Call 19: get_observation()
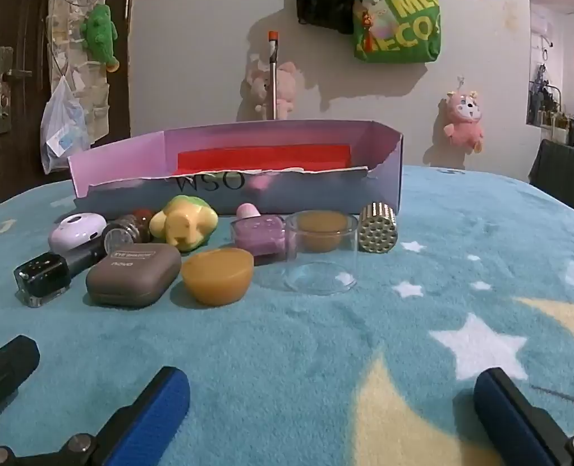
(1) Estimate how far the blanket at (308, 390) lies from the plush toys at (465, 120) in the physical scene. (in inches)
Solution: about 52.8 inches
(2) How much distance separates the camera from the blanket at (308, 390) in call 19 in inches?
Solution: about 4.3 inches
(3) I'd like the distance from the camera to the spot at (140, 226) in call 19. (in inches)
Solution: about 8.8 inches
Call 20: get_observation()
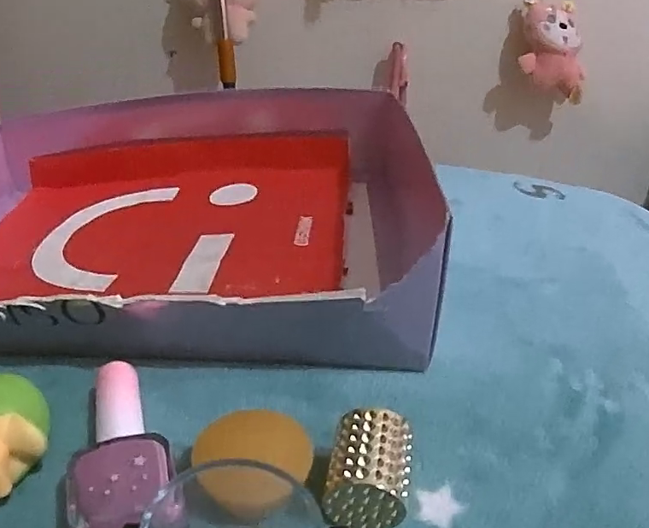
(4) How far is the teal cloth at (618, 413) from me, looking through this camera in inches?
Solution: about 7.5 inches
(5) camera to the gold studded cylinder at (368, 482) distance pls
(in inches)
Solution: about 5.3 inches
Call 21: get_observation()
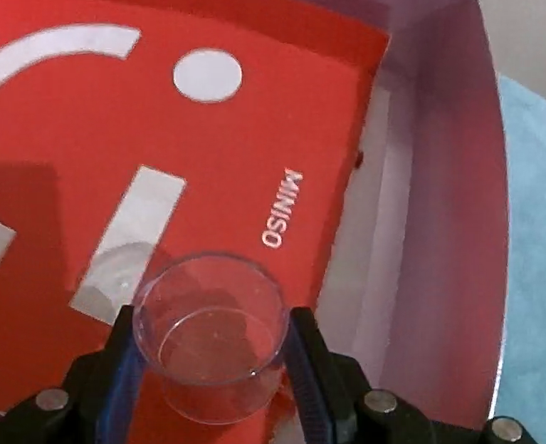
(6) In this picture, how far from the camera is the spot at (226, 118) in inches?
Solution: about 7.4 inches
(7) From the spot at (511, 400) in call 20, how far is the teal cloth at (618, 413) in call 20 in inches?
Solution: about 2.0 inches
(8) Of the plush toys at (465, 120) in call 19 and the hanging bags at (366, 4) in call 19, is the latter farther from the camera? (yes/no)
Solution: no
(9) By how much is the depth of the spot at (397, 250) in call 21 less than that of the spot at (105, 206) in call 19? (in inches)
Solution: 4.6 inches
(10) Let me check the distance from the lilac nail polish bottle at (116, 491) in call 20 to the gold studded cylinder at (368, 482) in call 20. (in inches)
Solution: about 2.9 inches
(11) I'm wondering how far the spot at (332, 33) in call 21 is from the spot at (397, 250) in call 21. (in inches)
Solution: about 4.2 inches
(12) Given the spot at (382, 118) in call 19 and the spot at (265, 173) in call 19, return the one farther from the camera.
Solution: the spot at (382, 118) in call 19
